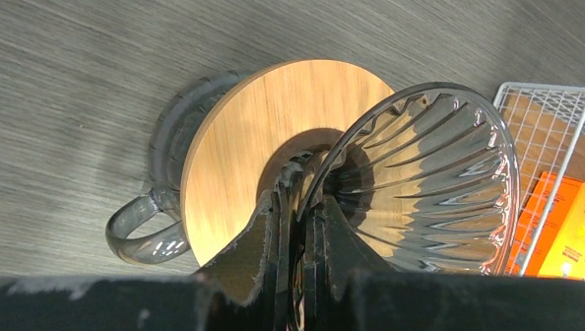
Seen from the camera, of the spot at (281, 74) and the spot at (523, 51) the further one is the spot at (523, 51).
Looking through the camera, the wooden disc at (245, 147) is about 0.17m away.
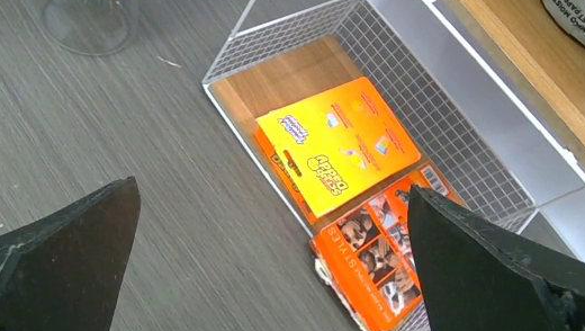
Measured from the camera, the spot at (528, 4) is 0.32m away.
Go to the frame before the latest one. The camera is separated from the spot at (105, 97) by 0.25m.
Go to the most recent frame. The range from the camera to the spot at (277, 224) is 0.45m.
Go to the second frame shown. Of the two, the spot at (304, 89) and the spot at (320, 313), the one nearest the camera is the spot at (320, 313).
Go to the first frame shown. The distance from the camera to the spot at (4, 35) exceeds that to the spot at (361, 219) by 0.05m.
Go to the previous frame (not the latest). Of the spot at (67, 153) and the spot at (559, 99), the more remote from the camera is the spot at (559, 99).
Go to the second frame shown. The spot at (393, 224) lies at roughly 0.47m from the camera.
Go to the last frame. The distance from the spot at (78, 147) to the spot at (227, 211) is 0.14m.
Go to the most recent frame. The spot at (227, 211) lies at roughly 0.44m from the camera.
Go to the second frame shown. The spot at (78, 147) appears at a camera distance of 0.40m.
